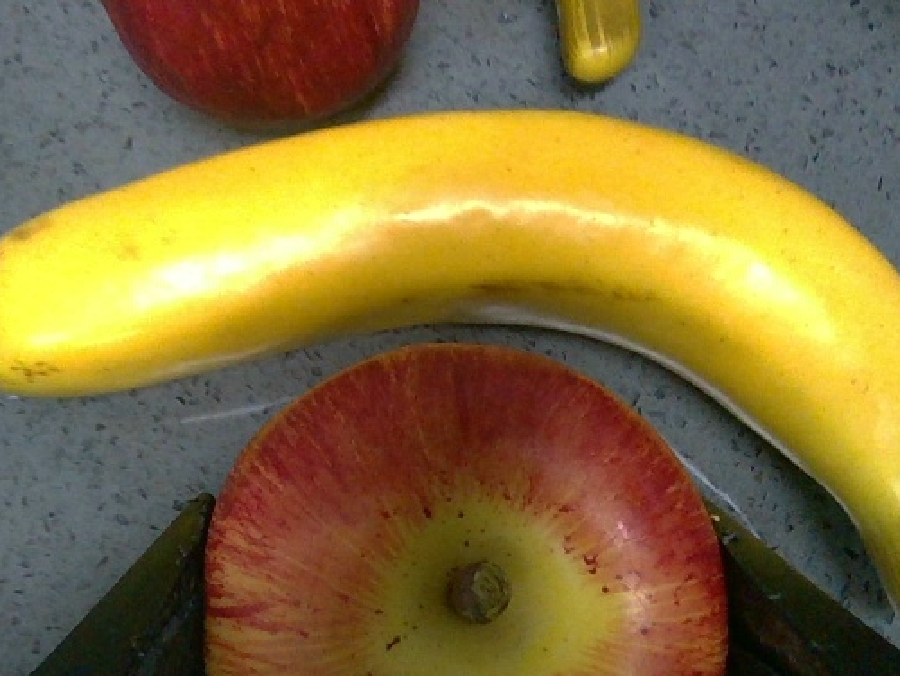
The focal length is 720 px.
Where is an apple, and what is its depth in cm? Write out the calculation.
Pixel: (467, 583)
Edge pixels: (207, 560), (721, 560)
Apparent span = 721 - 207 = 514 px
True span ≈ 5.7 cm
Depth = focal length × true span / apparent span = 720 × 5.7 / 514 = 8.0 cm
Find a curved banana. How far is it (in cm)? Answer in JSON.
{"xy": [631, 236], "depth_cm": 12.0}
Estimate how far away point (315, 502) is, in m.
0.08
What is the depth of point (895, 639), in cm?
13.6
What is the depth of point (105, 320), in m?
0.12
